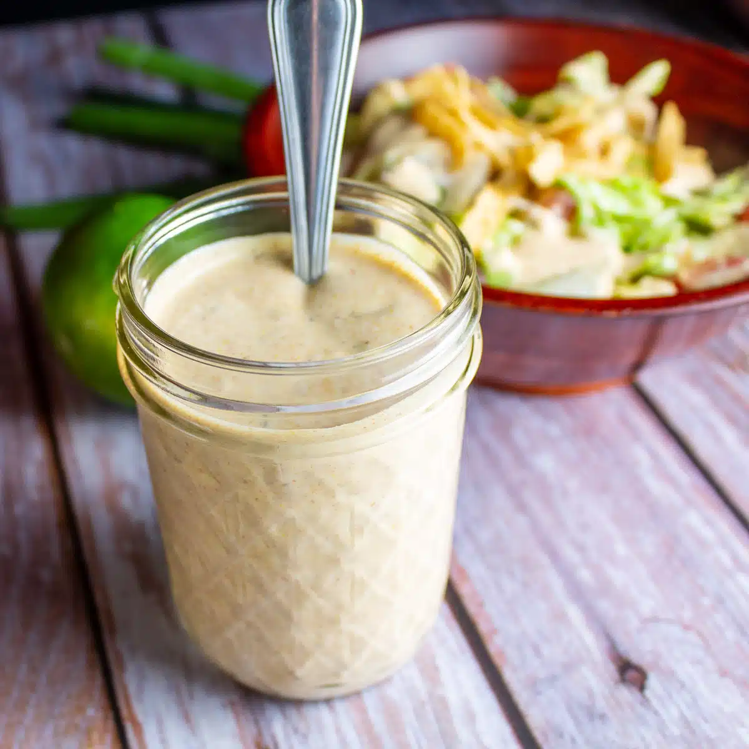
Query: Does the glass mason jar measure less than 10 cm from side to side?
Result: yep
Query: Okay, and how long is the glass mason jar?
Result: Roughly 10.3 cm at its longest.
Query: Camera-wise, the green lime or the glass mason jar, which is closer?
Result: The glass mason jar sits closer.
